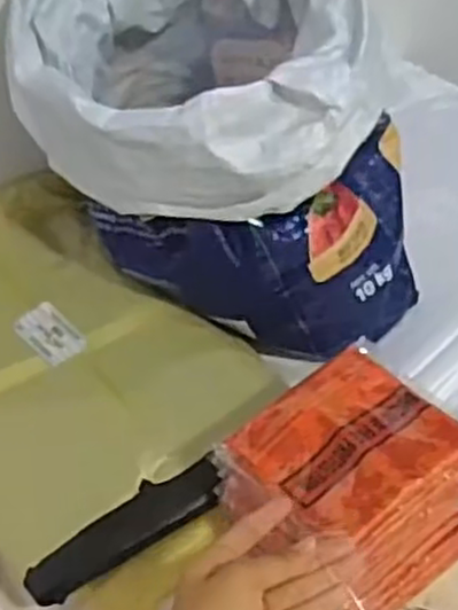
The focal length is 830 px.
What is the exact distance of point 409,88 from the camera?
112.3cm

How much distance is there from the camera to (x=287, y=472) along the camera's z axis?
1.772 feet

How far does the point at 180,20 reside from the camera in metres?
0.873

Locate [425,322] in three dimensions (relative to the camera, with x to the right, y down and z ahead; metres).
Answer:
(0.188, 0.019, 0.794)

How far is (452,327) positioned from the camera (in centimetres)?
78.8

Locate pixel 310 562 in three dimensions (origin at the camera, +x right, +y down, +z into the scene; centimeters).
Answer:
(4.7, 14.8, 46.0)

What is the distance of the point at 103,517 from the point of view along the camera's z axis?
0.610m

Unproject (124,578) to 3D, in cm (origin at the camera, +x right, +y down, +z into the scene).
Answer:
(-7.8, 20.5, 60.4)

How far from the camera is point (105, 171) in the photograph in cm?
65.5

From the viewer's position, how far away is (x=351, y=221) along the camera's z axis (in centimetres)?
71.5

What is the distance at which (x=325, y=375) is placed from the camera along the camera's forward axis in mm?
590

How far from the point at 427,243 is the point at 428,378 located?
0.608ft

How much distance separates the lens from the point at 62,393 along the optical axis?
71.3 centimetres
